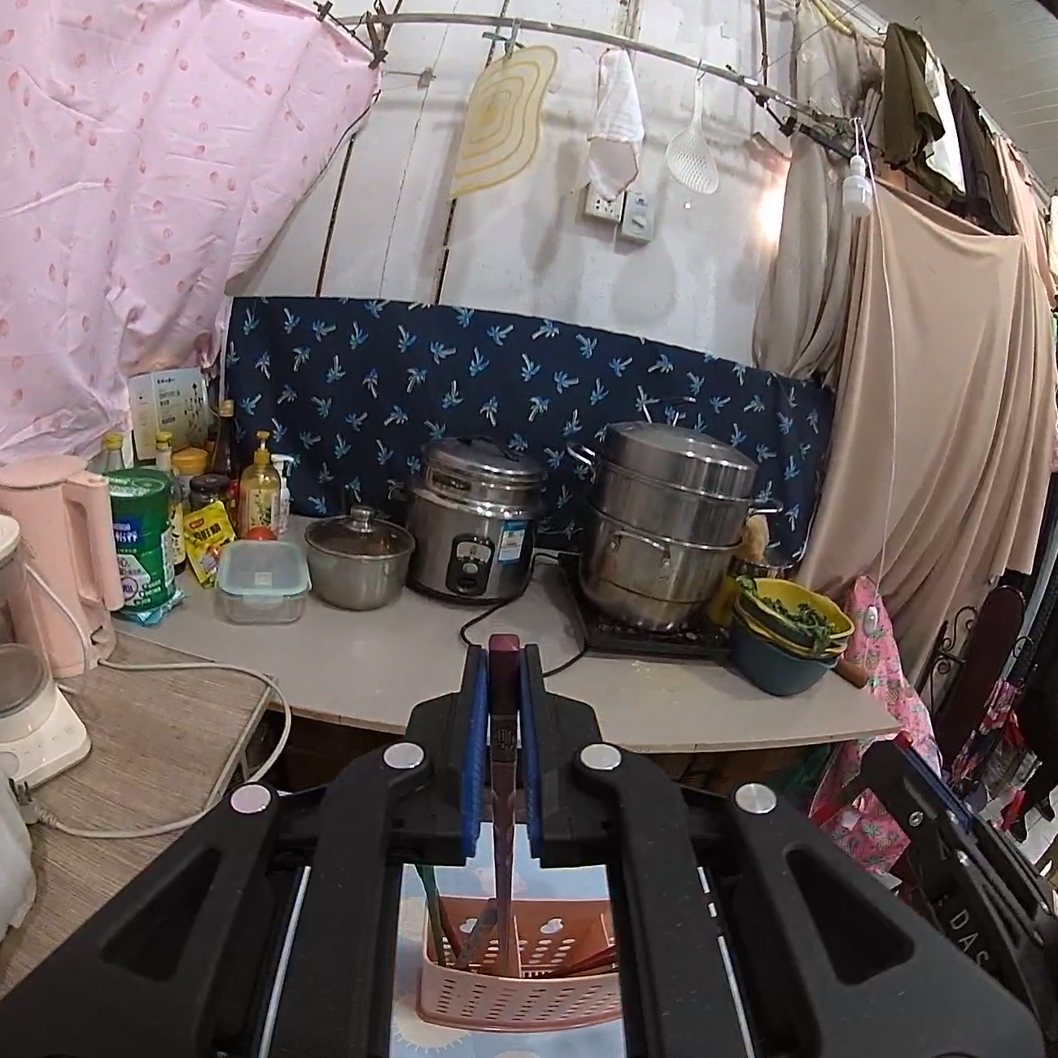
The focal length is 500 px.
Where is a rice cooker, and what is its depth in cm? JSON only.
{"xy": [476, 494], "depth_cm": 82.2}
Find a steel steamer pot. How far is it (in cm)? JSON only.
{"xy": [671, 504], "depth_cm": 73.8}
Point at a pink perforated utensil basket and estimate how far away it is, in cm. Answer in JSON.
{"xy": [557, 934], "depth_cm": 28.4}
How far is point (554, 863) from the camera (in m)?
0.063
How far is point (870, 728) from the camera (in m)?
0.668
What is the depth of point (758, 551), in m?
0.916
